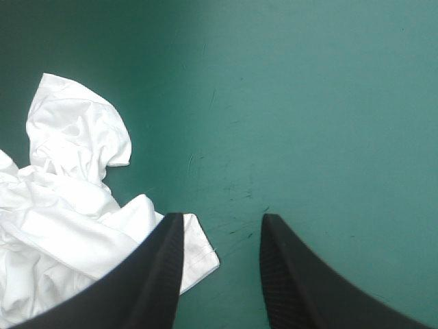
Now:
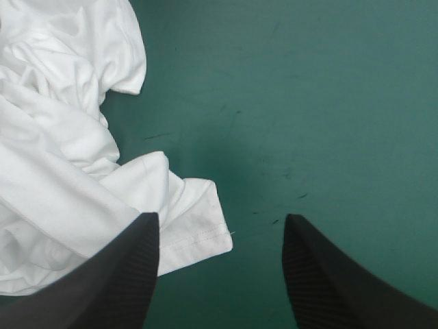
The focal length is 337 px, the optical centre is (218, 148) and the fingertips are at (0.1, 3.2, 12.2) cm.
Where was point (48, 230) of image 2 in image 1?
[72, 263]
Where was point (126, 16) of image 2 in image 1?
[110, 114]
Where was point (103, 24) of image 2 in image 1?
[95, 122]
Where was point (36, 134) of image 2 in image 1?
[56, 199]
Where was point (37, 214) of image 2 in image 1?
[62, 253]
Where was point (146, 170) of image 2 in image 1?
[135, 209]
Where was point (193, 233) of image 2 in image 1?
[187, 260]
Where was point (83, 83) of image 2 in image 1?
[85, 163]
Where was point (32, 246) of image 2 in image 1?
[64, 285]
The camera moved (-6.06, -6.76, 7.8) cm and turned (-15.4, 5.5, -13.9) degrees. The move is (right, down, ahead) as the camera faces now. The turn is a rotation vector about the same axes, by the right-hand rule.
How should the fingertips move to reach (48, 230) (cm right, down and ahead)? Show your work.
Match in image 1: (72, 263)
Lens distortion: small
Without the rotation = (72, 263) rotated by (15.4, -5.5, 13.9) degrees = (26, 130)
Disparity in y = 130 - 230 = -100 px
Pixels from centre = 130 - 148 = -18 px
Depth = (focal length * move down - pixels from centre * move ahead) / disparity = (337 * (-6.76) - (-18) * 7.8) / (-100) = (-2278.12 - (-140.4)) / (-100) = -2137.72 / (-100) = 21.4 cm
Right of the camera ~ -10.6 cm
Down from the camera ~ 5.1 cm
From the fingertips = (right, down, depth) - fingertips = (-10.6, 5.1, 21.4) - (0.1, 3.2, 12.2) = (-10.7, 1.9, 9.2) cm
Between the fingers? no
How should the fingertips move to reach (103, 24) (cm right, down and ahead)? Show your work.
Match in image 1: (95, 122)
Lens distortion: small
Without the rotation = (95, 122) rotated by (15.4, -5.5, 13.9) degrees = (69, -13)
Disparity in y = -13 - 24 = -37 px
Pixels from centre = -13 - 148 = -161 px
Depth = (focal length * move down - pixels from centre * move ahead) / disparity = (337 * (-6.76) - (-161) * 7.8) / (-37) = (-2278.12 - (-1255.8)) / (-37) = -1022.32 / (-37) = 27.6 cm
Right of the camera = (x - centre x) * depth / focal length = (103 - 218) * 27.6 / 337 = -9.4 cm
Down from the camera = (y - centre y) * depth / focal length = (24 - 148) * 27.6 / 337 = -10.2 cm
From the fingertips = (right, down, depth) - fingertips = (-9.4, -10.2, 27.6) - (0.1, 3.2, 12.2) = (-9.5, -13.4, 15.4) cm
Between the fingers? no
